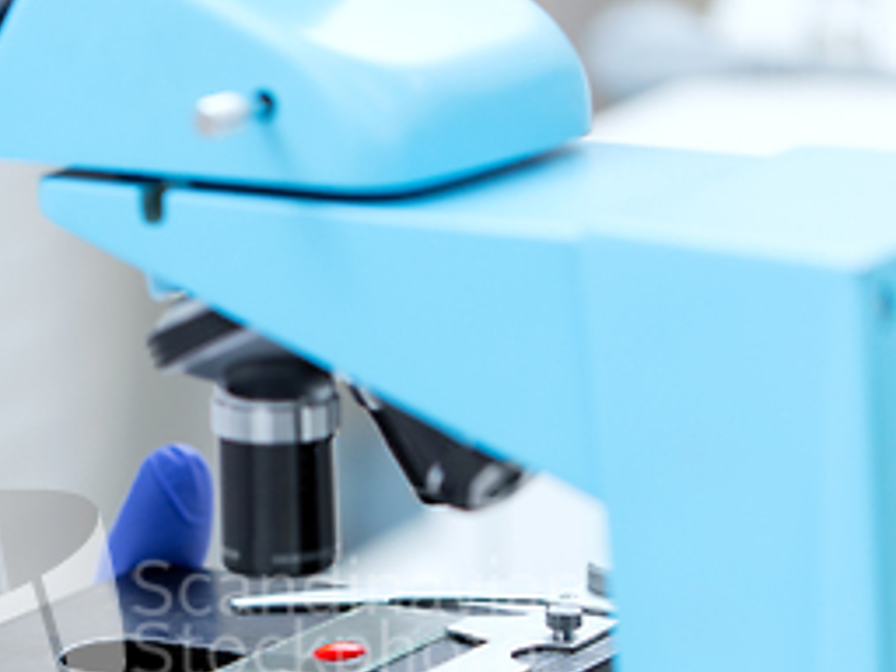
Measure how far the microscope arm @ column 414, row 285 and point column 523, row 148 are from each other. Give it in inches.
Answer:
2.0
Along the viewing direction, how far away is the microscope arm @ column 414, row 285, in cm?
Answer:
55.4
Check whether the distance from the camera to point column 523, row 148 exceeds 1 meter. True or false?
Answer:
False.
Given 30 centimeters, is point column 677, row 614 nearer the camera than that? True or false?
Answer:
False.
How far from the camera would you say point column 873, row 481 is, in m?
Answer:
0.501
